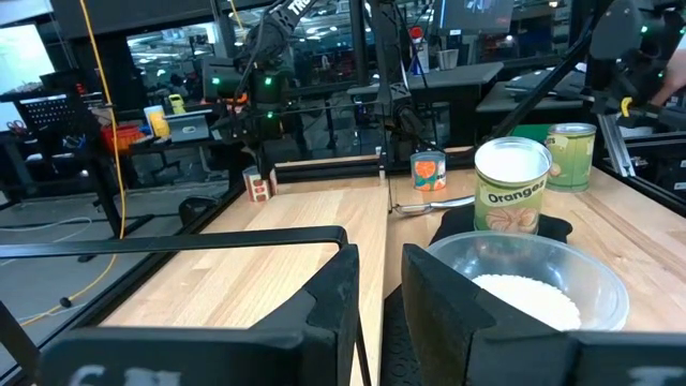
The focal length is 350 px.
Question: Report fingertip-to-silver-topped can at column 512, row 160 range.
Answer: 27.4 centimeters

